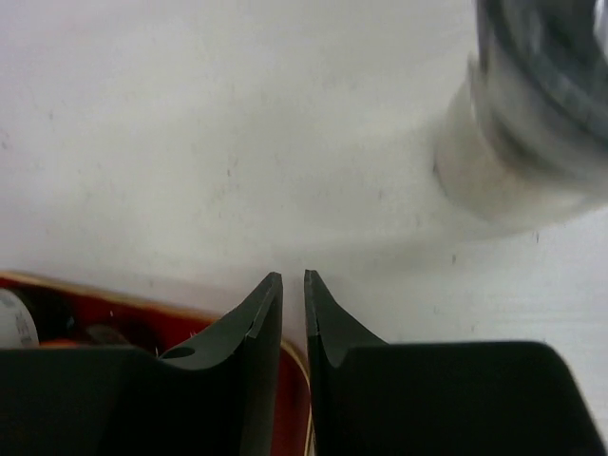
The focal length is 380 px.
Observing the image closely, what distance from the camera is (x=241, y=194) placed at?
0.194 m

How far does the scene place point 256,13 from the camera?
7.56 inches

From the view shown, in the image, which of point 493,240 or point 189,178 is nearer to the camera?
point 493,240

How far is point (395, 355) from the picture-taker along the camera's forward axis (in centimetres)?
3.3

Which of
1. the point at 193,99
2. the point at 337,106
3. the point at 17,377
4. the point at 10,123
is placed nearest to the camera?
the point at 17,377

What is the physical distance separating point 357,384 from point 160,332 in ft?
0.610

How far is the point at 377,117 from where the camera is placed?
174 millimetres

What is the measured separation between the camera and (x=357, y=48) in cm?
17.7

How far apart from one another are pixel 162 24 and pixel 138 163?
8.0 cm

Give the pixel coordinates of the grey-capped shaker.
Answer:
(532, 142)

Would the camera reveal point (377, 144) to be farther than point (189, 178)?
No

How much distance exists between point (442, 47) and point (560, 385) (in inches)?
6.67

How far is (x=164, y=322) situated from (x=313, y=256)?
8.5 cm

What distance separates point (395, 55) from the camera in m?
0.171

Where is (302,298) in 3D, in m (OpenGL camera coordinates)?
(-0.001, -0.033, -0.184)

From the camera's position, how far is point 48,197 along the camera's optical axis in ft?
0.766

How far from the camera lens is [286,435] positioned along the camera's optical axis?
0.174 metres

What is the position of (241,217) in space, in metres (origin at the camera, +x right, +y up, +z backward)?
(-0.033, 0.007, -0.194)
